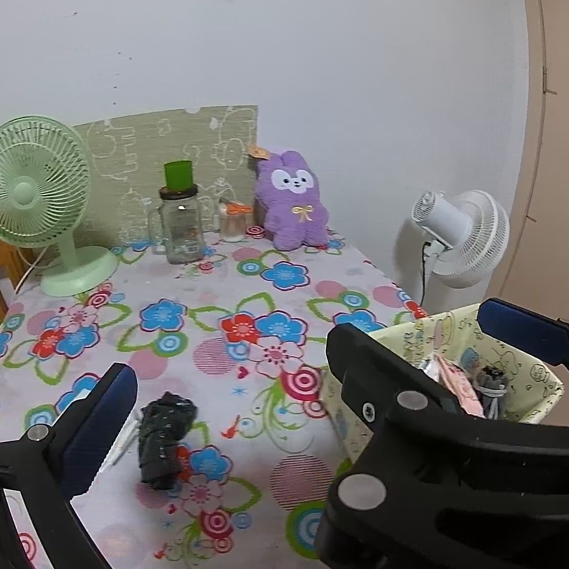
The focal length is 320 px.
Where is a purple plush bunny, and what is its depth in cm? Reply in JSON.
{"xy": [286, 183], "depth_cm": 62.6}
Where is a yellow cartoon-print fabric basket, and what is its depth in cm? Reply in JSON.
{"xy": [454, 335], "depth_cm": 30.6}
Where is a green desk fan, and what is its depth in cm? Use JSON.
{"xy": [30, 169], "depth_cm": 33.9}
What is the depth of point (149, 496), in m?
0.22
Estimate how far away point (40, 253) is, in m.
0.61
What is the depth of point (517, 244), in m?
0.98
